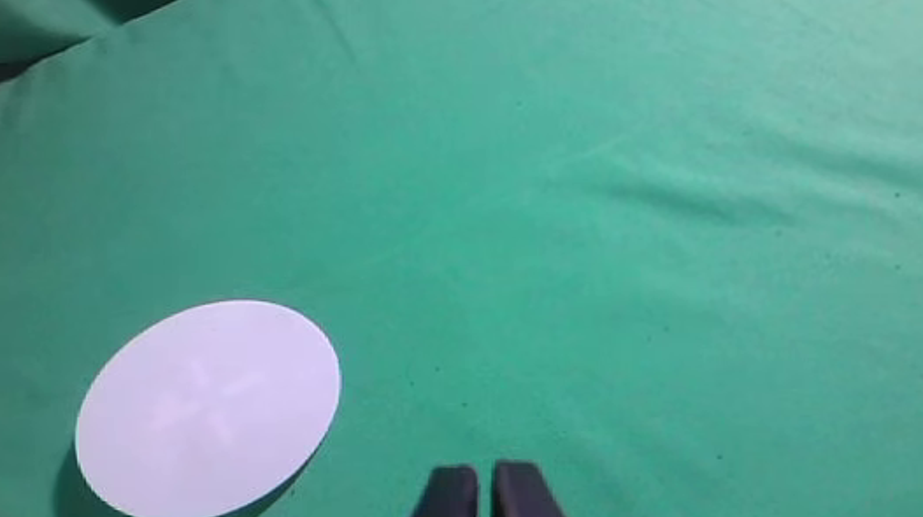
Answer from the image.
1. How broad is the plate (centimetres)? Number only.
11.7
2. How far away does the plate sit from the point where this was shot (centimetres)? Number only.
38.7
